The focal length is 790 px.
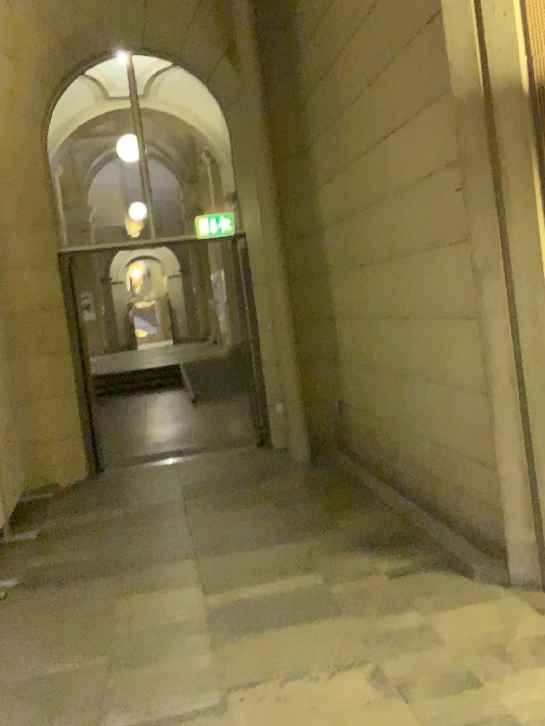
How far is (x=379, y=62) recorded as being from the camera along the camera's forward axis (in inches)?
191

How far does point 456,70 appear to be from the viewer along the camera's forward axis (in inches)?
135

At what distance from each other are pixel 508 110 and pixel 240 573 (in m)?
2.73

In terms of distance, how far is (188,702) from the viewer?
3.00 meters

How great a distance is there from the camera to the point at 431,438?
4.87 meters

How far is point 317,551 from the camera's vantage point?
15.0 feet

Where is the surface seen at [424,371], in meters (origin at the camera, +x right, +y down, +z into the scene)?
(0.95, 0.05, 4.90)

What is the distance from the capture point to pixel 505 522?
3634mm

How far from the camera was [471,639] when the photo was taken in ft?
10.5

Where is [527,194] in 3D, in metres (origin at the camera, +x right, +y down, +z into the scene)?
(1.10, -0.72, 3.32)

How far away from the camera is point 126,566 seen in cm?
468

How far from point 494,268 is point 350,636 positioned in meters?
1.71

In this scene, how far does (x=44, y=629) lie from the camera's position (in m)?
3.90

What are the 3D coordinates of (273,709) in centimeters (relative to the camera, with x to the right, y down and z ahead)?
(0, 123, 286)
